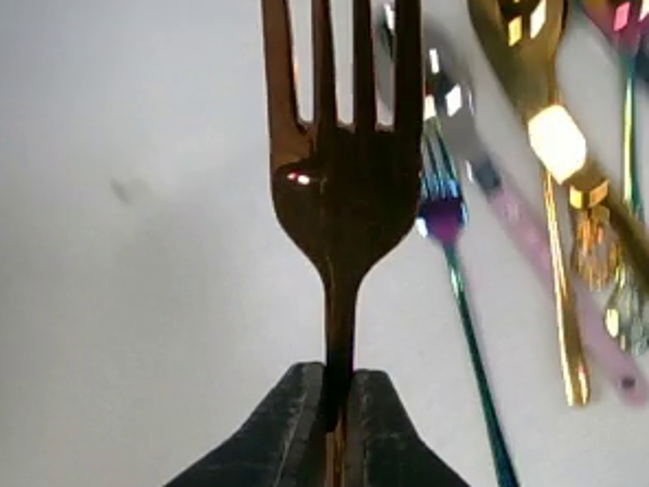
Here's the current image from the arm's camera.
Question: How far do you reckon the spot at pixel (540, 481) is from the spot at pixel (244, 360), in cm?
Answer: 14.3

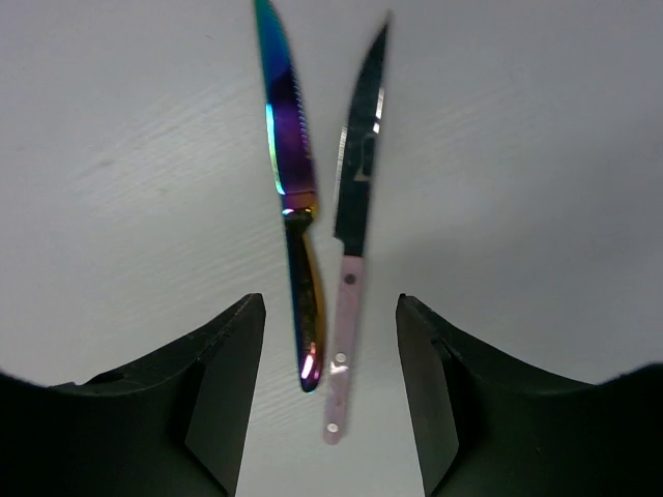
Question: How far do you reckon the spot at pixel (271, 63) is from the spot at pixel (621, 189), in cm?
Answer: 18.8

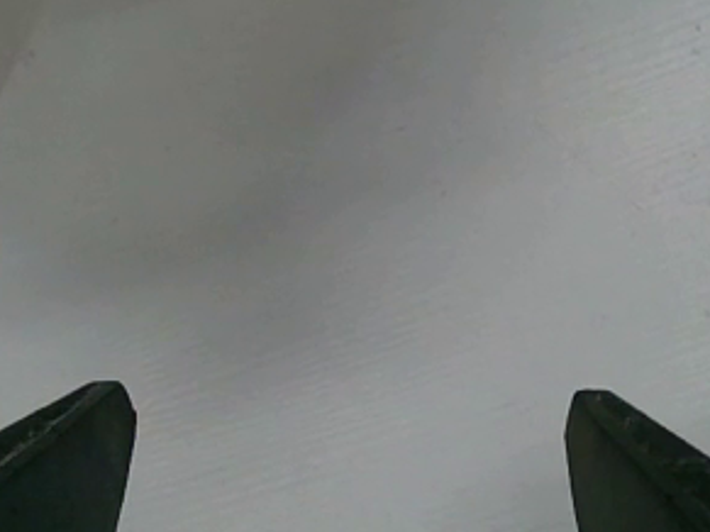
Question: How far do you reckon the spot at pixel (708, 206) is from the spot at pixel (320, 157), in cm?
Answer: 13.5

